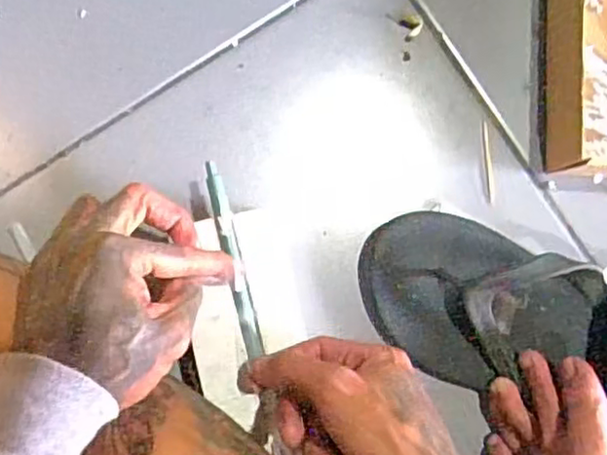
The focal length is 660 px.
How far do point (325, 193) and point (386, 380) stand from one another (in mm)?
158

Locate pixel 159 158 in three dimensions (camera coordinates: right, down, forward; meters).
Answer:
(-0.099, -0.048, 0.451)

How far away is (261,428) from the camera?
407 millimetres

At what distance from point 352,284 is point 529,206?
14.4 cm

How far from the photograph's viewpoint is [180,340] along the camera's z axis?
34.0 cm

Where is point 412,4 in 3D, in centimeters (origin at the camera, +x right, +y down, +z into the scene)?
(7.8, -16.0, 47.8)

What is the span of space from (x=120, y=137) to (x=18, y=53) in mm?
88

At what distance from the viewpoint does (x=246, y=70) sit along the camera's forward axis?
46.5 centimetres

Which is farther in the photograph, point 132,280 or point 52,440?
point 132,280

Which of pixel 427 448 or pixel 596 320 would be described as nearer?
pixel 427 448

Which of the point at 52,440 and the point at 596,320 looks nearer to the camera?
the point at 52,440

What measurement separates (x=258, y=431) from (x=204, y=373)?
4.9cm

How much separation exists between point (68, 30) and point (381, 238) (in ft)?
0.847

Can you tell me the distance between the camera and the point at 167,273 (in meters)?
0.352

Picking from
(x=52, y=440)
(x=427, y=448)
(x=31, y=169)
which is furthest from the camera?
(x=31, y=169)

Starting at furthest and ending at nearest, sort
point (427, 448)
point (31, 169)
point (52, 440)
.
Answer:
1. point (31, 169)
2. point (427, 448)
3. point (52, 440)

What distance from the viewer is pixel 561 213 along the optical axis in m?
0.491

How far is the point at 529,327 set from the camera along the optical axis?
45.8 cm

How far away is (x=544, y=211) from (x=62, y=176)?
342 millimetres

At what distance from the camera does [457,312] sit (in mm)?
457

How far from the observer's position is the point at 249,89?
46.5 centimetres

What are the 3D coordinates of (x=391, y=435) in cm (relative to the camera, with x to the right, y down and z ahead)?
(4.2, 10.0, 32.1)

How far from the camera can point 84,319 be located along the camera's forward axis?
0.314 meters
